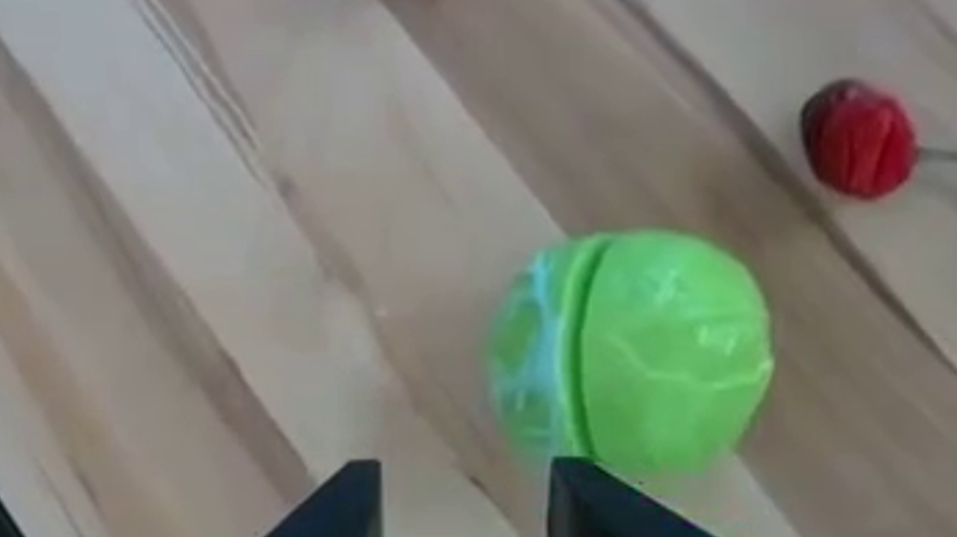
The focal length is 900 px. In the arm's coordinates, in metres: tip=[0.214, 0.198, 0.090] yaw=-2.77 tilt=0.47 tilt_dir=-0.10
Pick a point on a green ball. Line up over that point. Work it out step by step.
Green ball: at (637, 347)
Where the gripper would land: (575, 407)
Gap right in the picture: about 0.010 m
Gap up in the picture: about 0.011 m
Picture right, in the arm's axes = (cos(yaw), sin(yaw)) = (cos(-2.77), sin(-2.77)) = (-0.932, -0.363)
Picture up, in the arm's axes = (-sin(yaw), cos(yaw)) = (0.363, -0.932)
Move = gap right * picture right + gap up * picture up = 0.010 * (-0.932, -0.363) + 0.011 * (0.363, -0.932) = (-0.005, -0.014) m
Goal = tip + move = (0.214, 0.198) + (-0.005, -0.014) = (0.209, 0.184) m
Distance to move = sqrt((-0.005)^2 + (-0.014)^2) = 0.015 m
Lined up already (within 0.02 m)? 0.015 < 0.02, so yes
